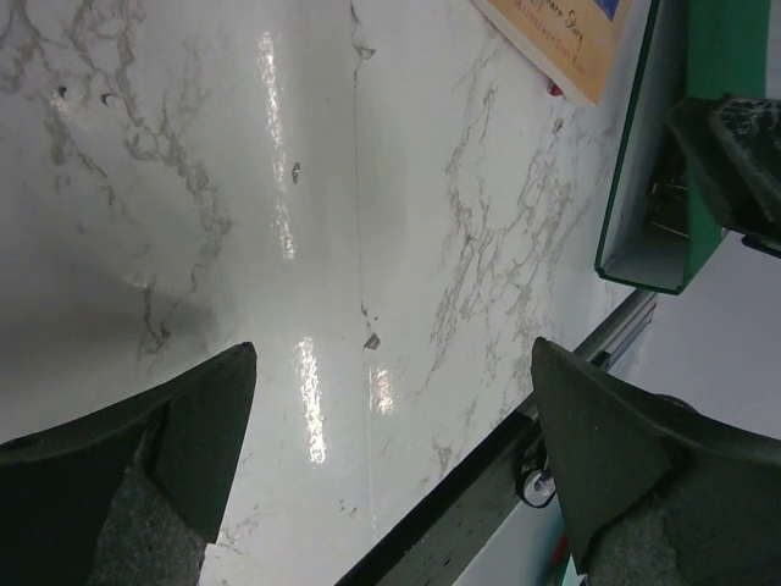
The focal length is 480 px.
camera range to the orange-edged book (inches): 9
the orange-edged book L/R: right
